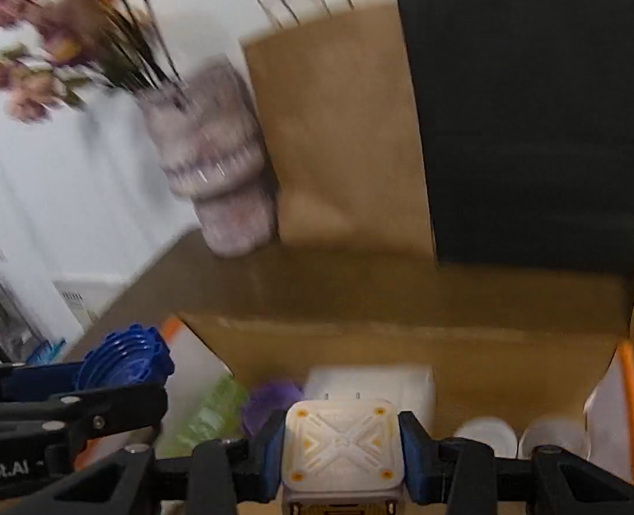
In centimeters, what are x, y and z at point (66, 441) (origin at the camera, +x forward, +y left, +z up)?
(10.6, 7.6, -5.2)

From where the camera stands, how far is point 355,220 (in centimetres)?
48.3

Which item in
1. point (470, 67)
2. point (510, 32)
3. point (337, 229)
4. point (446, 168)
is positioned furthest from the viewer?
point (337, 229)

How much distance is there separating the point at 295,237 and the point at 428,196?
198 millimetres

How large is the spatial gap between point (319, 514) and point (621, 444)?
172mm

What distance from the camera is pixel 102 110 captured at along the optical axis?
0.680 metres

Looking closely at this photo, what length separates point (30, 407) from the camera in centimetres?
11.4

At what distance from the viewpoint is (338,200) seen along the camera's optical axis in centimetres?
48.7

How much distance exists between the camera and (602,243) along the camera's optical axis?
0.329m

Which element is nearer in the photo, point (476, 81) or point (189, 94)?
point (476, 81)

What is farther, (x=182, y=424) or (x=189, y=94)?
(x=189, y=94)

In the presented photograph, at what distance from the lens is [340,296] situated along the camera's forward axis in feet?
1.420

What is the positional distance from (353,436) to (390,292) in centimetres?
30.6

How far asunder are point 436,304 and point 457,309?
0.022 meters

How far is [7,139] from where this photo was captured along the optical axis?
863 millimetres

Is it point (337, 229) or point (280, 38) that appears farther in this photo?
point (337, 229)

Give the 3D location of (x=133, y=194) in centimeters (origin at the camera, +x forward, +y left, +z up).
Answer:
(77.5, 34.9, 12.8)

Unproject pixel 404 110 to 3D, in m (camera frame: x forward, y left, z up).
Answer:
(0.399, -0.082, 0.144)

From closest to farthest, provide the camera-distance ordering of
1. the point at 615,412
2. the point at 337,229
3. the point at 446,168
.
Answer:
the point at 615,412, the point at 446,168, the point at 337,229

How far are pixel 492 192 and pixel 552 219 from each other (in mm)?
60

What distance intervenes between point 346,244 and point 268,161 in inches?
6.12

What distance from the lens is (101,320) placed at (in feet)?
1.759

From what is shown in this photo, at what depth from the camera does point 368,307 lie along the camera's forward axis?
1.333 ft
